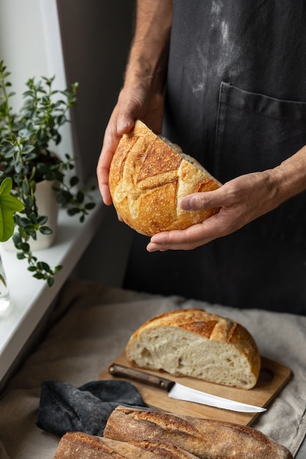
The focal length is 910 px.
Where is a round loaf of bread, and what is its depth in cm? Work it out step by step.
Pixel: (197, 348)
Edges: (131, 336), (259, 358)
Span in the image = √((259 - 131)² + (358 - 336)²) = 130 px
Actual span ≈ 20.4 cm
Depth = focal length · actual span / span in the image = 910 · 20.4 / 130 = 142.8 cm
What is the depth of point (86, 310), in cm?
163.7
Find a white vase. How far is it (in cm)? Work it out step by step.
Pixel: (43, 210)
Edges: (33, 251), (53, 182)
Span in the image = √((53 - 33)² + (251 - 182)²) = 72 px
Actual span ≈ 12.2 cm
Depth = focal length · actual span / span in the image = 910 · 12.2 / 72 = 154.2 cm
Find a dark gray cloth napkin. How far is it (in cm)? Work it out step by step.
Pixel: (84, 405)
Edges: (38, 413), (139, 394)
Span in the image = √((139 - 38)² + (413 - 394)²) = 103 px
Actual span ≈ 15.4 cm
Depth = focal length · actual span / span in the image = 910 · 15.4 / 103 = 136.1 cm
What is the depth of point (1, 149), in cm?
147.8
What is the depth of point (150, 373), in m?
1.451
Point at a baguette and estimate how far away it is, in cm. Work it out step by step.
Pixel: (115, 448)
Edges: (58, 446), (196, 458)
Span in the image = √((196 - 58)² + (458 - 446)²) = 139 px
Actual span ≈ 18.5 cm
Depth = focal length · actual span / span in the image = 910 · 18.5 / 139 = 121.1 cm
